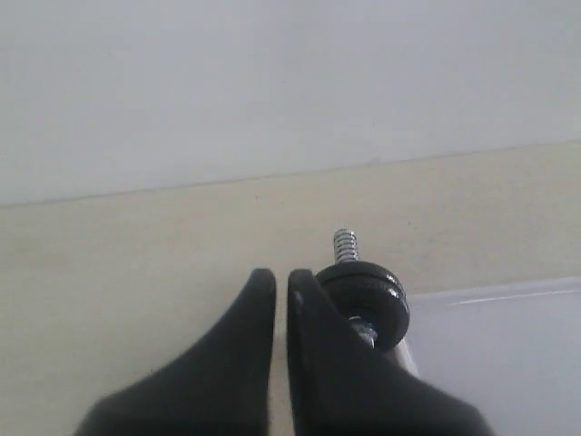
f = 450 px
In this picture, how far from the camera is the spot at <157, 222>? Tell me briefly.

It's about 512 mm away.

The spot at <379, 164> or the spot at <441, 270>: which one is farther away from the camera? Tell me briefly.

Looks like the spot at <379, 164>.

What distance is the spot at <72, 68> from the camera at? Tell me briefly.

474 mm, roughly.

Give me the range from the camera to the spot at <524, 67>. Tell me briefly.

I'd say 559 mm.

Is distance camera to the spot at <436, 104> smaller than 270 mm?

No.

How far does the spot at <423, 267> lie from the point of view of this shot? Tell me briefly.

Somewhere near 471 mm.

